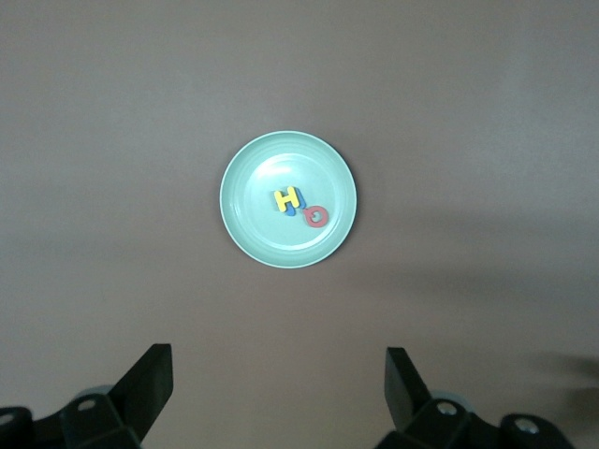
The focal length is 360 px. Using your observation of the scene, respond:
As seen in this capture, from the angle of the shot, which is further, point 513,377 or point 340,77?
point 513,377

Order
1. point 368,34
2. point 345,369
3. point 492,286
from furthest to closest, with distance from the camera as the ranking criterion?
1. point 345,369
2. point 492,286
3. point 368,34

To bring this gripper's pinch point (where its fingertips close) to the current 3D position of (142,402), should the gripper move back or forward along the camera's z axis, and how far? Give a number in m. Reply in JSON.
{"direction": "back", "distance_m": 0.042}

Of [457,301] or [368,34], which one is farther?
[457,301]

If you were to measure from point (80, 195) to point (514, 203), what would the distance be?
2.185ft

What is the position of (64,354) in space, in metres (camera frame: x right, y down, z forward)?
(-0.415, 0.219, 0.626)

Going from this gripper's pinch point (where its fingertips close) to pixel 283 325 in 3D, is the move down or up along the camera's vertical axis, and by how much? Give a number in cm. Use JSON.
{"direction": "down", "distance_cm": 9.4}

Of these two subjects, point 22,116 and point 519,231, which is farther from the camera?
point 22,116

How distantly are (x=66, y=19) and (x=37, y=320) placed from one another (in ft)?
1.606

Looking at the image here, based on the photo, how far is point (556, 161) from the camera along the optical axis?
50.8 centimetres

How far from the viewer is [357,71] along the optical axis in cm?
51.2

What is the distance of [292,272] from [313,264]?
0.158ft

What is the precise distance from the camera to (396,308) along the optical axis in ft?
1.842

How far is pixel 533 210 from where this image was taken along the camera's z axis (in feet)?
1.708

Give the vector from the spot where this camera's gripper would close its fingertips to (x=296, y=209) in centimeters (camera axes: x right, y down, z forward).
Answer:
(0.1, -9.1, 38.1)

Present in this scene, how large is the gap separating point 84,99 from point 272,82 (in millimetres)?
293

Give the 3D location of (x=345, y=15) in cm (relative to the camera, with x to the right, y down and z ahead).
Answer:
(6.0, -29.7, 50.2)

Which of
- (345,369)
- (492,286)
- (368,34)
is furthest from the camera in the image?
(345,369)

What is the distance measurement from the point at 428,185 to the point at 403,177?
3.7 cm

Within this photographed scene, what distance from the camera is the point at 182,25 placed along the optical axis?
1.715ft

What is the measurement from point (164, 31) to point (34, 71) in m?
0.216

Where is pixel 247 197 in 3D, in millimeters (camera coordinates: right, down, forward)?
(-83, -46, 547)

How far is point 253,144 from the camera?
20.38 inches

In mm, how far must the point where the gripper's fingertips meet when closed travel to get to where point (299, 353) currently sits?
446

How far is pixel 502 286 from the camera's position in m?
0.542

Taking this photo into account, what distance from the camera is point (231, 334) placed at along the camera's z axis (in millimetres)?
593

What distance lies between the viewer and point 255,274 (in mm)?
573
